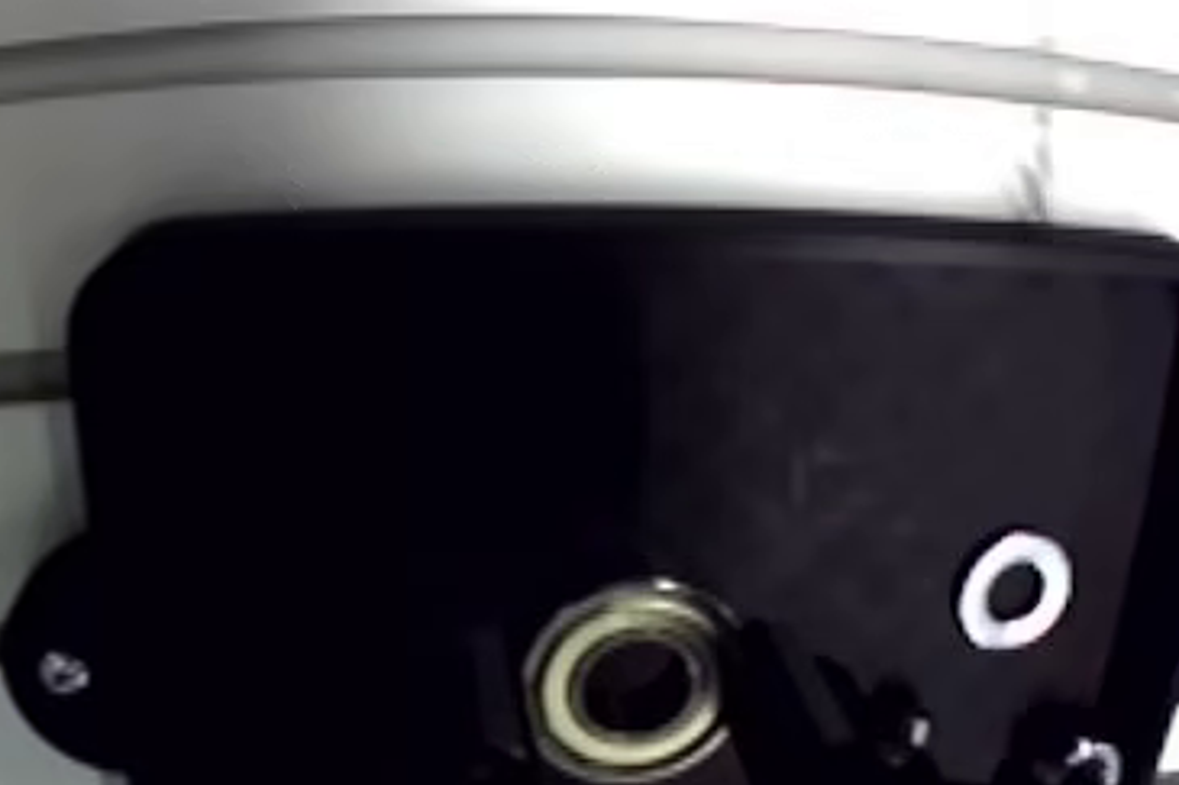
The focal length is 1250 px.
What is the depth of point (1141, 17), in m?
0.172
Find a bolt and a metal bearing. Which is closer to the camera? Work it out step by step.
Bolt: at (62, 673), depth: about 20.7 cm
Metal bearing: at (657, 618), depth: about 17.0 cm
Depths: 17.0 < 20.7
Closer to the camera: metal bearing
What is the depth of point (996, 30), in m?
0.174
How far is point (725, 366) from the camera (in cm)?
19.2
